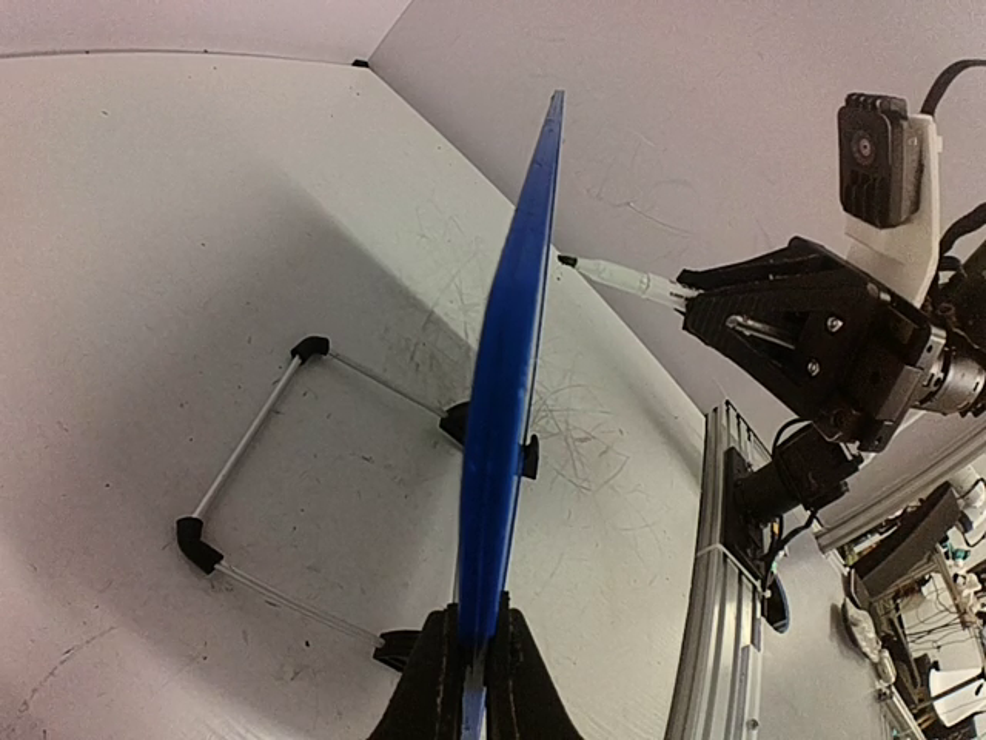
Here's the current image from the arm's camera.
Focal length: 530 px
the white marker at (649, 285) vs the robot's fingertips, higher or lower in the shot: higher
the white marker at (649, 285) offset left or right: 6.4 centimetres right
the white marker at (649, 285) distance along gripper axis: 12.4 centimetres
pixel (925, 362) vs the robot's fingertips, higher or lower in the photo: higher
